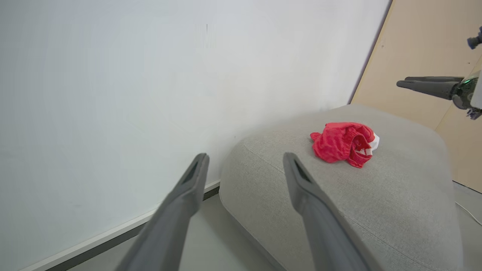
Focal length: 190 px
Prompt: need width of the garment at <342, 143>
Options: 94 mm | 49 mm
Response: 94 mm

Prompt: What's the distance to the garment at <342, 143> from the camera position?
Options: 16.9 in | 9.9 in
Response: 16.9 in

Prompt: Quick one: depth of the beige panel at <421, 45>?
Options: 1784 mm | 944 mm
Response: 944 mm

